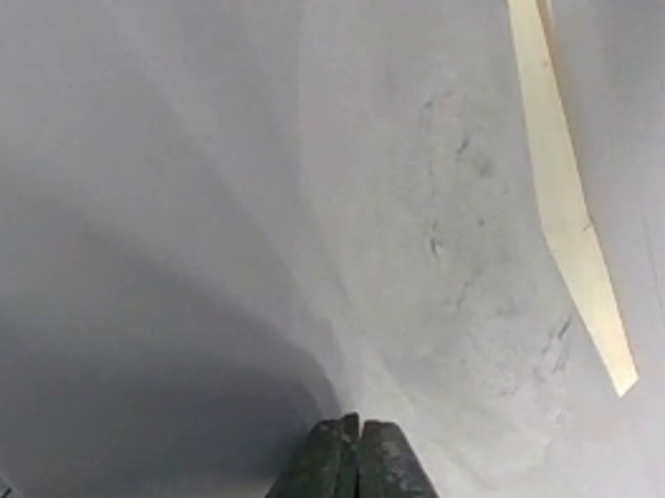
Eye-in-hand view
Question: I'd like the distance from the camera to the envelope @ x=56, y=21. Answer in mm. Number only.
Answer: 106

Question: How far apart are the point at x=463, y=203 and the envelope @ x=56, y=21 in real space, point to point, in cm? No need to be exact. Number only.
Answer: 7

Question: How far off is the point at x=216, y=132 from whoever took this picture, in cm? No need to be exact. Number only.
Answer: 12

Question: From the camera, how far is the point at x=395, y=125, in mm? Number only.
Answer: 143

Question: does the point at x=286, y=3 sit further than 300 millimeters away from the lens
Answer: No.

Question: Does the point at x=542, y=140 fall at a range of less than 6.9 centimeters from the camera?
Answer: No.

